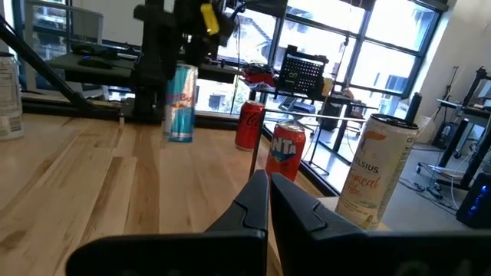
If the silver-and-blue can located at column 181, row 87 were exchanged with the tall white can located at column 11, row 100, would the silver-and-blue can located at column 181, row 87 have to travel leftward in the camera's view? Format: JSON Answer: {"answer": "yes"}
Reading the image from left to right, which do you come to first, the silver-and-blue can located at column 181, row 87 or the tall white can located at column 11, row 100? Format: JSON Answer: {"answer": "the tall white can"}
